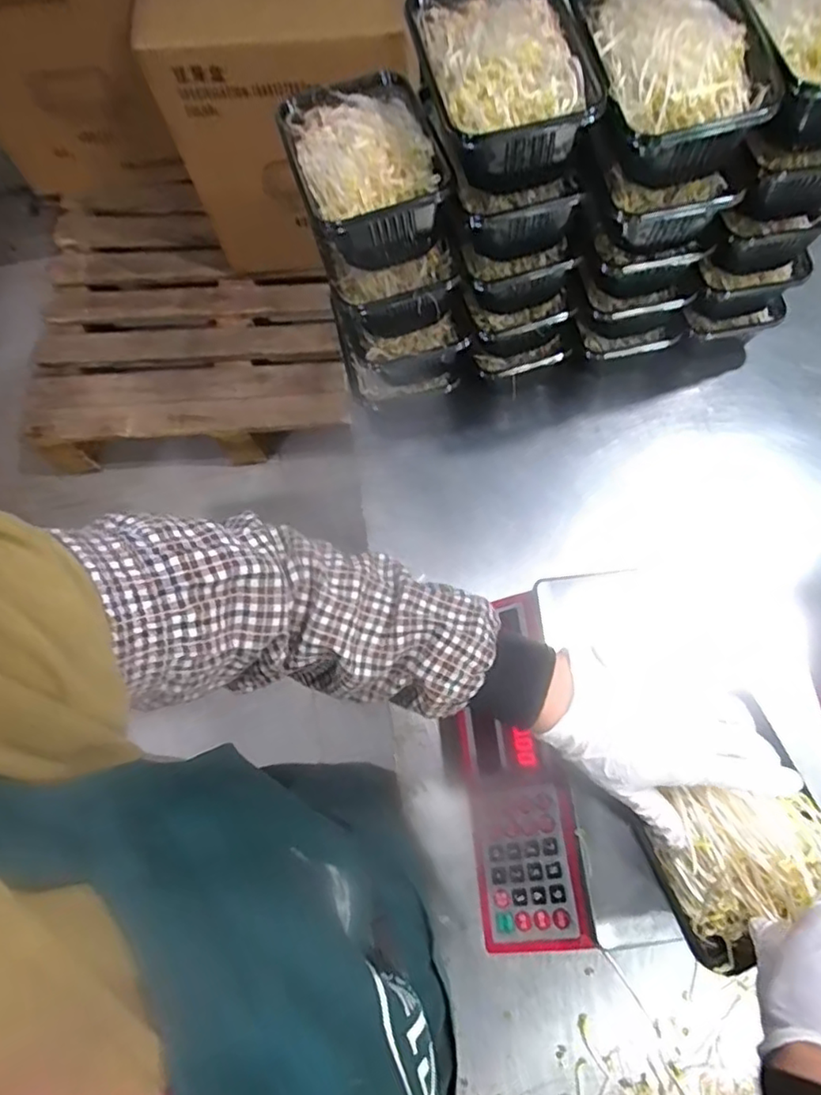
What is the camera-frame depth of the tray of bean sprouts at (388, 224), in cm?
53.1
